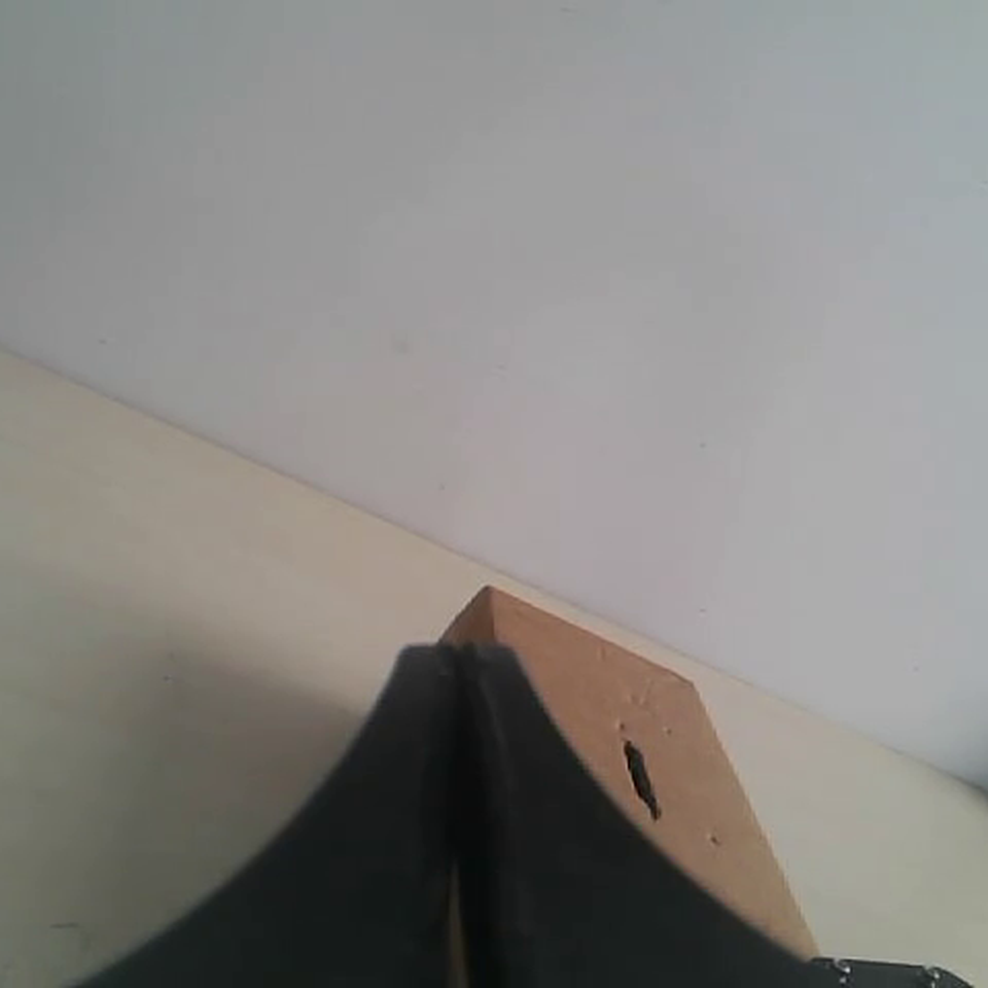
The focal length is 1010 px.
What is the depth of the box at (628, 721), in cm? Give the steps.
Physical size: about 17.5 cm
Endpoints: (489, 586), (779, 866)
Size in pixels = sqrt((779 - 489)^2 + (866 - 586)^2) = 403 px
Distance = focal length * physical size / size in pixels = 1010 * 17.5 / 403 = 43.9 cm
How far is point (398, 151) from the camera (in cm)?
61.6
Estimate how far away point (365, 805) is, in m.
0.081
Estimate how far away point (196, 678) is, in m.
0.491
